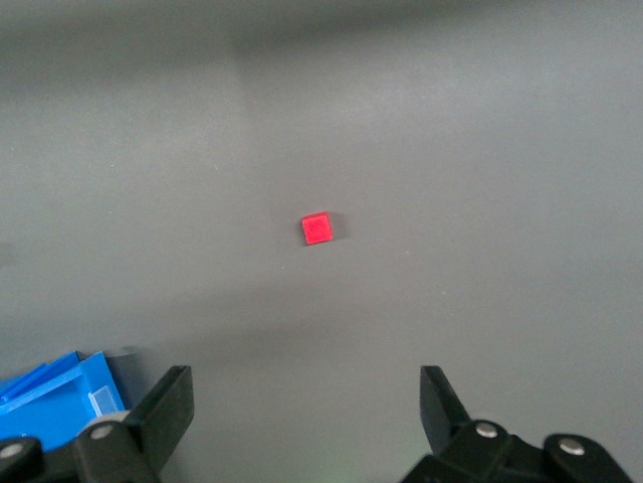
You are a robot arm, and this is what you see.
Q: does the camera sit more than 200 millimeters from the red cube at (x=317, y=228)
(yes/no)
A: yes
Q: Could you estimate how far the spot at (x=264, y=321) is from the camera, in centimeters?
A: Maybe 61.5 centimeters.
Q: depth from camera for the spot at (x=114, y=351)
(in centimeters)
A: It's roughly 63.0 centimeters from the lens.
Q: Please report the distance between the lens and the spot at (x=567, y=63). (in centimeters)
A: It's about 52.8 centimeters away.
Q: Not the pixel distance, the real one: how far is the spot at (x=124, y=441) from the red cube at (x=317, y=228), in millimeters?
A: Around 471 millimeters.
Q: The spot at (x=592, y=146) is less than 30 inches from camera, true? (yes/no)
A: yes
